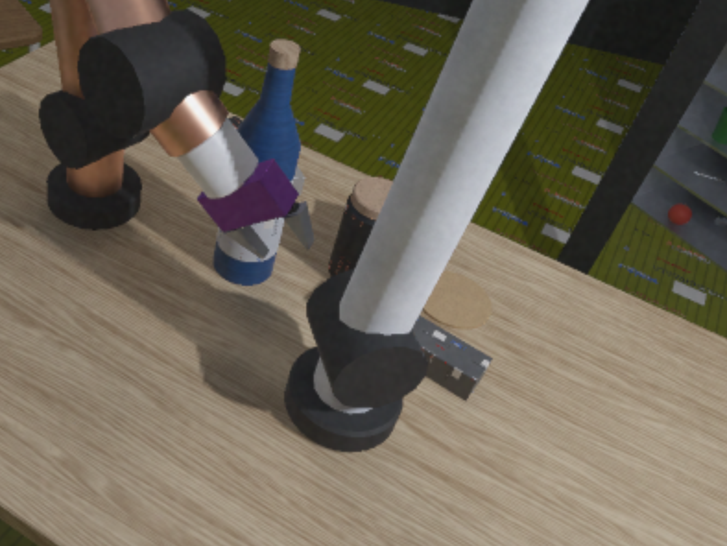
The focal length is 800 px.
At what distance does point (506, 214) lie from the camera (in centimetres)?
258.5

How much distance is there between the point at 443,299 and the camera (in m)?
1.032

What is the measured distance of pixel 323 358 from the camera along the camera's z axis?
77.8 cm

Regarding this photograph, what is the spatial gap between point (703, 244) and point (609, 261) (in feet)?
1.211

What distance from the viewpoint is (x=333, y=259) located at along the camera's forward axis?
99.9 centimetres

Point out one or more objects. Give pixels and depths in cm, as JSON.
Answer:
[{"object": "coaster", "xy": [458, 303], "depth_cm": 103.4}]

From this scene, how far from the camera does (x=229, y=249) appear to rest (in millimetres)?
936

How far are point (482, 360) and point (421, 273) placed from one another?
0.255m

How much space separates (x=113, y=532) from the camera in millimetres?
702

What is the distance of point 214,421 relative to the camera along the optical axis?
0.816 metres

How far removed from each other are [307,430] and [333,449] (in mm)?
32

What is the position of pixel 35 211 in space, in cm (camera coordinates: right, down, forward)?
(-41.4, -7.7, 97.2)

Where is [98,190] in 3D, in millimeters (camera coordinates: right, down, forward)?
(-327, -101, 960)

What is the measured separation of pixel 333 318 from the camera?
2.537 feet

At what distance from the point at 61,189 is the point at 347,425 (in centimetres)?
46.6
